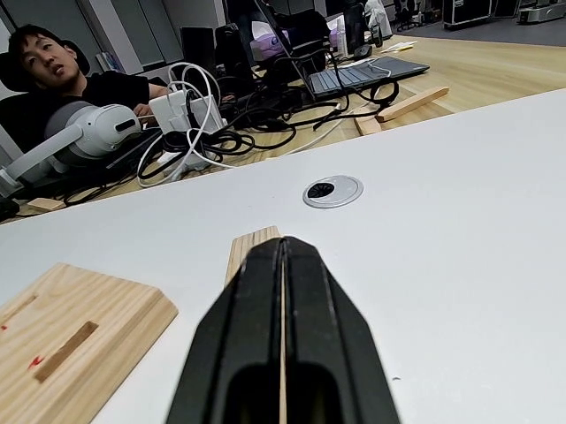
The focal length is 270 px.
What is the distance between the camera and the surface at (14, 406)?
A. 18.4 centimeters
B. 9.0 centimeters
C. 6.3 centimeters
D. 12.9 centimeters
D

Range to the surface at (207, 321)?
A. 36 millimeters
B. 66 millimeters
B

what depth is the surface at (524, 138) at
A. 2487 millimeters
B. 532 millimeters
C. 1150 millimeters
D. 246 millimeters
D

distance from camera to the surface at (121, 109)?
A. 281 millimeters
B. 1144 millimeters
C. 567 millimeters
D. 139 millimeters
C

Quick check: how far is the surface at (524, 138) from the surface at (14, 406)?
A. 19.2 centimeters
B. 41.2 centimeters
B

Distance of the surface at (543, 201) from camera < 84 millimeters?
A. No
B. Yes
A

